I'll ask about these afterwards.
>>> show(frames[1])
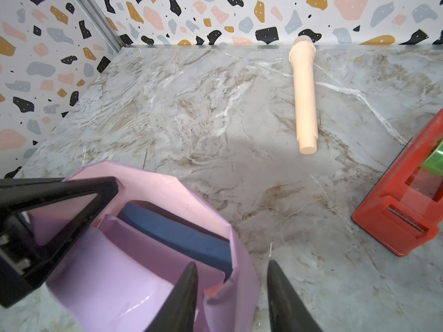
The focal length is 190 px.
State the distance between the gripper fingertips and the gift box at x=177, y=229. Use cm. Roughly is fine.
7 cm
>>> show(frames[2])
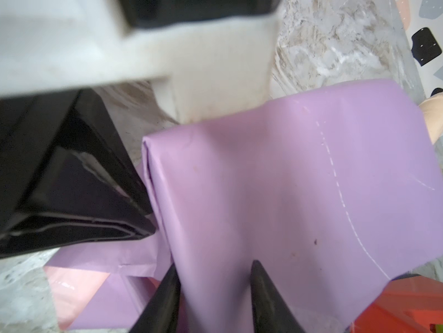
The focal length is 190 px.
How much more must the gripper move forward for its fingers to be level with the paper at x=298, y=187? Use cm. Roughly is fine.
3 cm
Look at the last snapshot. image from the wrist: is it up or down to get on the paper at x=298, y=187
up
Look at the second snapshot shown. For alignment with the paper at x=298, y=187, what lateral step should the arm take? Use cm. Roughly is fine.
right 5 cm
